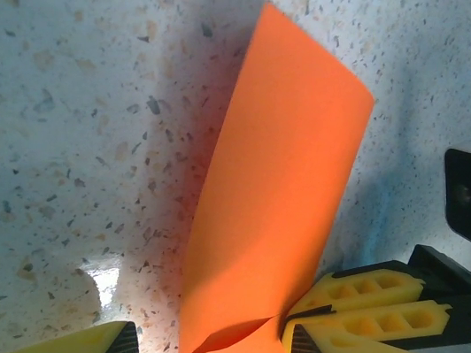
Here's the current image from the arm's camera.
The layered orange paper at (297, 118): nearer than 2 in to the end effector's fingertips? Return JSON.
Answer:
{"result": false}
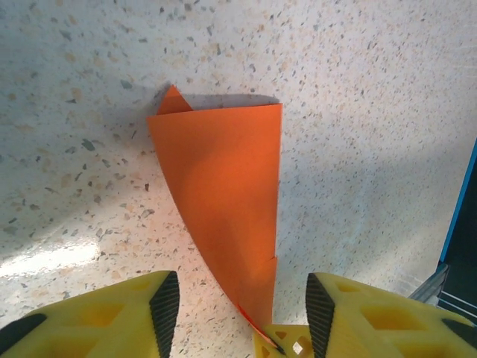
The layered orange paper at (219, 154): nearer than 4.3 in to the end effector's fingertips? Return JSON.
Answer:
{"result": true}
